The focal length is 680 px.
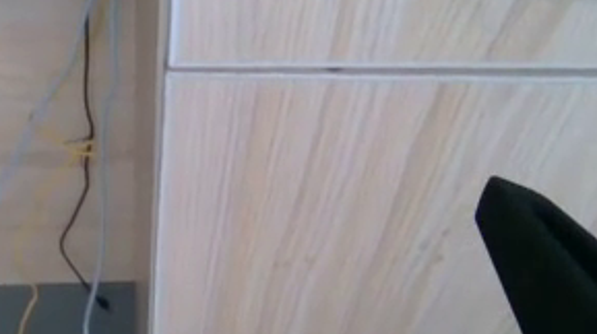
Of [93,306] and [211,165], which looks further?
[93,306]

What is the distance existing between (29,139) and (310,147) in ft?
2.301

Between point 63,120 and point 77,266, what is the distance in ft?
1.056

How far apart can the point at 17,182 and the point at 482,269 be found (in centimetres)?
77.0

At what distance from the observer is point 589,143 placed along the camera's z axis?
0.460 meters

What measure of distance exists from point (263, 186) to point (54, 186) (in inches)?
28.33

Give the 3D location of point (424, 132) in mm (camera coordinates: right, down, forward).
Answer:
(69, -17, 434)

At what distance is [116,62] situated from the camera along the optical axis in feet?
3.068

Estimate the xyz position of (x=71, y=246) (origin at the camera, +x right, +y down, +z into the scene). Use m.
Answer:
(-0.387, 0.139, 1.160)

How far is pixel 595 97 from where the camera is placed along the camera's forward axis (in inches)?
17.17

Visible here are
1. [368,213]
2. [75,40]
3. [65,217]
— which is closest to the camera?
[368,213]

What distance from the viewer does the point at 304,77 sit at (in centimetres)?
39.4

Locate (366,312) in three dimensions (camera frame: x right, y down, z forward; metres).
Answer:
(0.049, 0.113, 0.547)

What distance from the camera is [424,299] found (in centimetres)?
54.5

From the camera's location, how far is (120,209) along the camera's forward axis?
1.113m

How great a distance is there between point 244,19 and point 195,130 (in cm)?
7.5

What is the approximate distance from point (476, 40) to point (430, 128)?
5.8 cm

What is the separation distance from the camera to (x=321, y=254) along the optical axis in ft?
1.623

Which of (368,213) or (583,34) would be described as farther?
(368,213)

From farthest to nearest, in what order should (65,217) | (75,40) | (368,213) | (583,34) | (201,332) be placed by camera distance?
(65,217) > (75,40) > (201,332) > (368,213) > (583,34)

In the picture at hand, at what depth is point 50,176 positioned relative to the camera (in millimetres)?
1054

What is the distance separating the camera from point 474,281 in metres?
0.535
